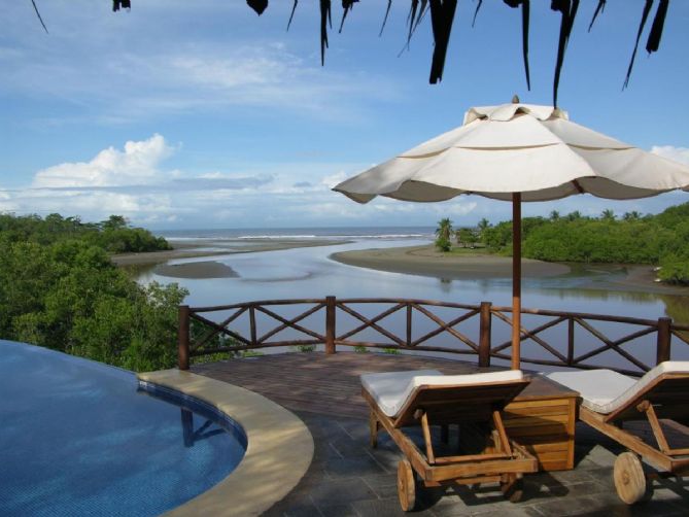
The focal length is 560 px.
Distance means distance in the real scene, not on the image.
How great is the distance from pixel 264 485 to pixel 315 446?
0.71 meters

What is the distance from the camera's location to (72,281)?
55.0 feet

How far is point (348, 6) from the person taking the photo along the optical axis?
1157mm

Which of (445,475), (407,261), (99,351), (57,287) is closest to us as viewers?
(445,475)

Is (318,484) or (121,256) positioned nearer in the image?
(318,484)

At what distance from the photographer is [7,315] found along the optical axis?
679 inches

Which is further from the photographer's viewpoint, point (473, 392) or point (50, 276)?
point (50, 276)

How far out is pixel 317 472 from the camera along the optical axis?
3754mm

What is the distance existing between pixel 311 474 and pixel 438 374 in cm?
126

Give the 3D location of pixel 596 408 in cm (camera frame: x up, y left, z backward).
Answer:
(-97, -164, -362)

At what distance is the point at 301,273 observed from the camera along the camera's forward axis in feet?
104

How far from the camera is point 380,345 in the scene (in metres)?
7.25

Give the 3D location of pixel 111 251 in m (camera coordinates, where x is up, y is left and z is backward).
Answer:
(0.57, 19.89, -47.70)

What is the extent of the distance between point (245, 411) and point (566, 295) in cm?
2262

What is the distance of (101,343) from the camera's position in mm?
14041

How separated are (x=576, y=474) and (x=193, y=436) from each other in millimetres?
3140

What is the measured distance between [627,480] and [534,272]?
33135mm

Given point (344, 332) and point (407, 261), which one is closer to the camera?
point (344, 332)

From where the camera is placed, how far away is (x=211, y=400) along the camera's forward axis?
5.25m

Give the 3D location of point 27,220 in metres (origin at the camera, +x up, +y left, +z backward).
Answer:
(3.73, 31.51, -55.44)

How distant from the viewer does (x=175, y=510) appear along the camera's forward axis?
325 cm

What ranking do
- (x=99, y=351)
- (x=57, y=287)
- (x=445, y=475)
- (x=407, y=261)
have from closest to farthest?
(x=445, y=475) < (x=99, y=351) < (x=57, y=287) < (x=407, y=261)

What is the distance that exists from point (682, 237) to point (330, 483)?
41.2 m
